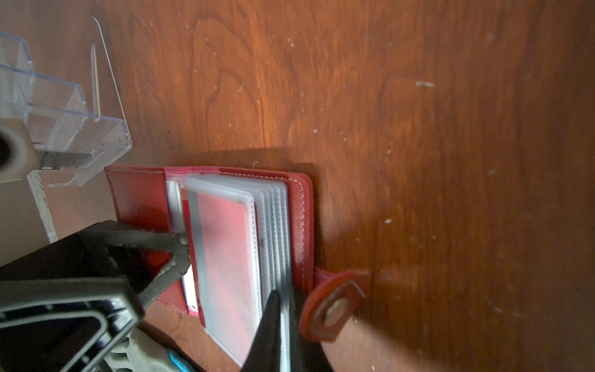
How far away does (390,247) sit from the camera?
0.077 meters

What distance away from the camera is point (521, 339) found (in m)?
0.061

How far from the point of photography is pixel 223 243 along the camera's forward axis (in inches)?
3.94

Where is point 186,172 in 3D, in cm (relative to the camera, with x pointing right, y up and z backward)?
(-5.8, 0.5, -12.3)

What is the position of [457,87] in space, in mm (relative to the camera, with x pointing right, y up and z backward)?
(49, 25, -59)

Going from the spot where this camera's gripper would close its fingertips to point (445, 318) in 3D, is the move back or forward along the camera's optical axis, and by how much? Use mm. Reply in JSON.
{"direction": "back", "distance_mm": 23}

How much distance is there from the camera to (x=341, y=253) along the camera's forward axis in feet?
0.291

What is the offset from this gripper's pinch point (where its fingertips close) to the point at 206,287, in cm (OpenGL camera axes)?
(-4.4, -0.7, -2.5)

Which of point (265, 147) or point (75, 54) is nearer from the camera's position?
point (265, 147)

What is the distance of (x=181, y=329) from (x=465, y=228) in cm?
23.1

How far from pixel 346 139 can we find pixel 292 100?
28 mm

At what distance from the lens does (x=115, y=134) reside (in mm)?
184

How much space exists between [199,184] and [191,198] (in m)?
0.011

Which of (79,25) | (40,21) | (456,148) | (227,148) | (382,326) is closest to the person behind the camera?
(456,148)

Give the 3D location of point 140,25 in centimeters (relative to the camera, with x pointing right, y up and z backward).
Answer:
(-9.7, 9.9, -14.1)

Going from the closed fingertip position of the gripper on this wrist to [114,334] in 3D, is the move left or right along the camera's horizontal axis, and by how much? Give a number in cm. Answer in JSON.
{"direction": "left", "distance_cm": 7.1}

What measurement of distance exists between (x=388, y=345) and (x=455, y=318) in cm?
2.9

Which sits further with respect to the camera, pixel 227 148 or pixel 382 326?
pixel 227 148

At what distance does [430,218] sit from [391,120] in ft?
0.107

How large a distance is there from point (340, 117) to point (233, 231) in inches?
2.50

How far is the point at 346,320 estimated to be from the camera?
8.5 cm

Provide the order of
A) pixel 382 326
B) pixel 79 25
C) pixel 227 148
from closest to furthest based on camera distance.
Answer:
pixel 382 326
pixel 227 148
pixel 79 25

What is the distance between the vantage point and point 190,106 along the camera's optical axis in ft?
0.416

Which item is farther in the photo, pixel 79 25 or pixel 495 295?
pixel 79 25

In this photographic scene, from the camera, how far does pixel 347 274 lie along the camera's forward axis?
0.085 meters

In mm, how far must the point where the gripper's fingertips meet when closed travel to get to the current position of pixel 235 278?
24

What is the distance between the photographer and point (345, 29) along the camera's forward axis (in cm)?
7.2
